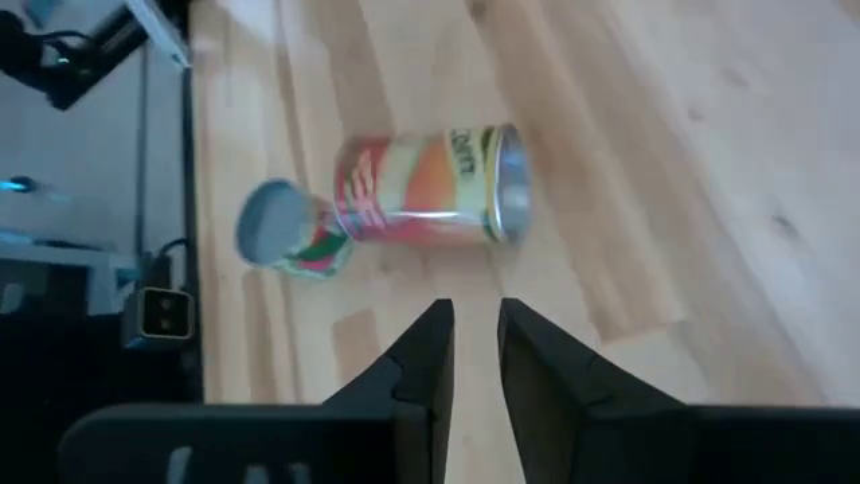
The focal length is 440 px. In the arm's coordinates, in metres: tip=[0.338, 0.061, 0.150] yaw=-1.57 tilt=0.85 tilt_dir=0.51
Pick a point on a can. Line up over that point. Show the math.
Can: pixel (432, 190)
Spot straight below the gripper: (595, 366)
Offset right in the image ≈ -0.058 m
Offset up in the image ≈ 0.085 m
Image right, in the arm's axes = (cos(yaw), sin(yaw)) = (cos(-1.57), sin(-1.57)) = (0.001, -1.000)
Image up, in the arm's axes = (-sin(yaw), cos(yaw)) = (1.000, 0.001)
Move = offset right · image right + offset up · image up = -0.058 · (0.001, -1.000) + 0.085 · (1.000, 0.001) = (0.085, 0.058) m
Goal = tip + move = (0.338, 0.061) + (0.085, 0.058) = (0.423, 0.119) m
Distance to move = √(0.085² + 0.058²) = 0.103 m
Already lined up (within 0.02 m)? 0.103 ≥ 0.02, so no
